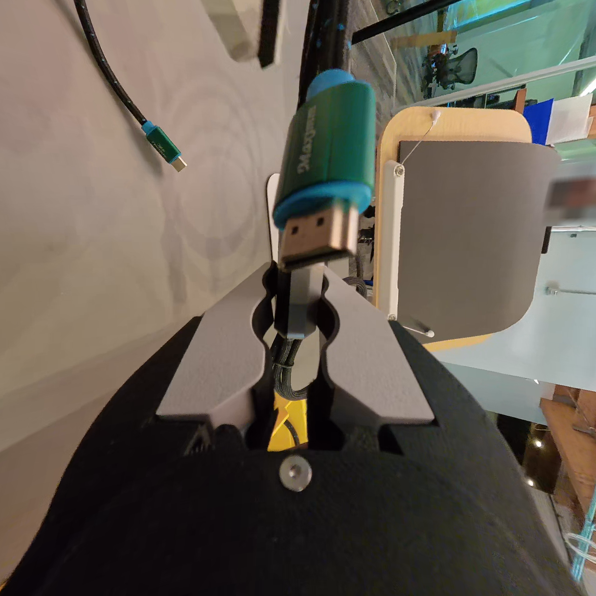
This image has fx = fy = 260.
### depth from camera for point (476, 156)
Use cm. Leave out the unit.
35.1

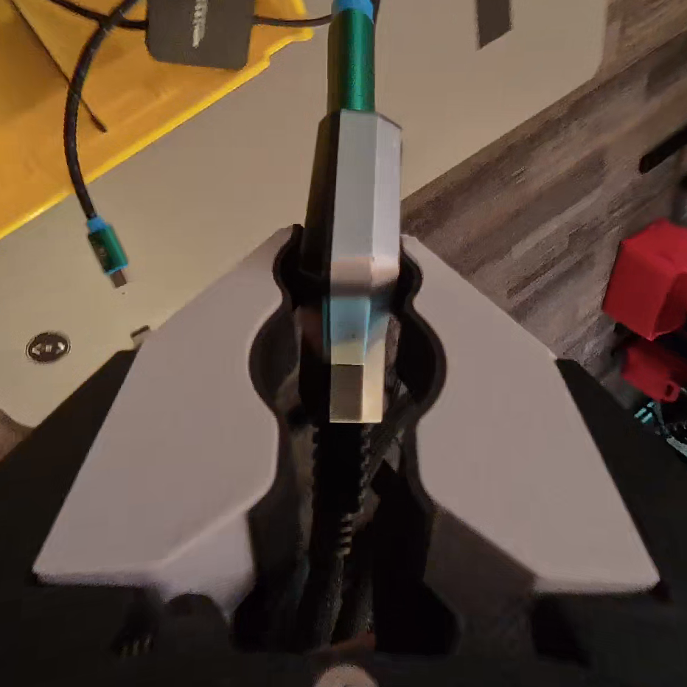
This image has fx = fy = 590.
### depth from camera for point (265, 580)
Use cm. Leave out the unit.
7.8

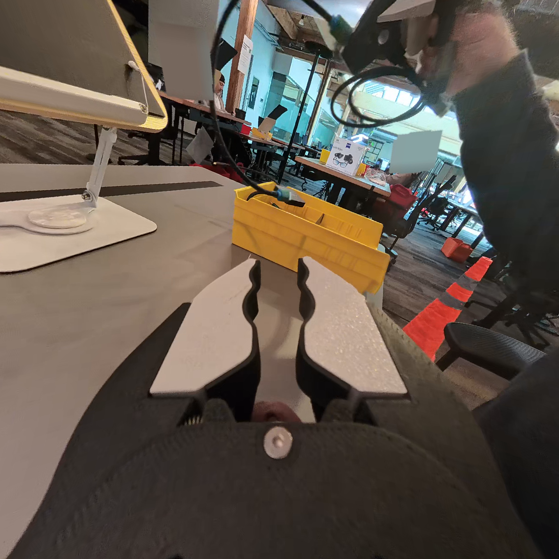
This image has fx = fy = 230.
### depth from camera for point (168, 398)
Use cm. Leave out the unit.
6.1

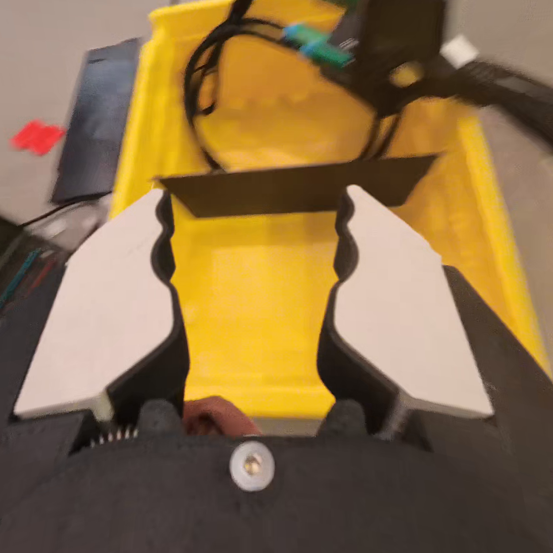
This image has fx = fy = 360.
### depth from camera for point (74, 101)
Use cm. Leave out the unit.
38.4

